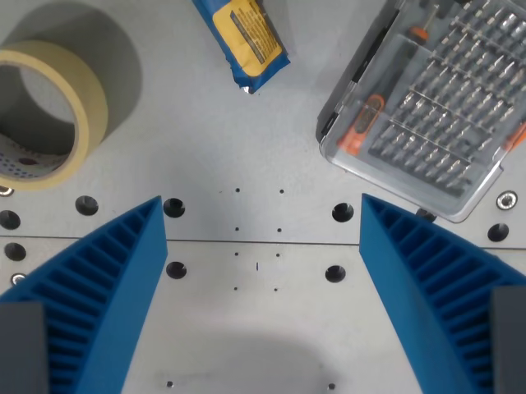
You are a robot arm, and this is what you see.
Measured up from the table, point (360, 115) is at 1.6 centimetres.
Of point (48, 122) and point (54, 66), point (54, 66) is higher.
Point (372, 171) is 1.7 centimetres above the table.
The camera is 37.0 centimetres above the table.
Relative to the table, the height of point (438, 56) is 1.6 centimetres.
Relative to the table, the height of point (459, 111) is 1.7 centimetres.
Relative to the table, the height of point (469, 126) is 1.7 centimetres.
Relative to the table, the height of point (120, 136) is 0.0 centimetres.
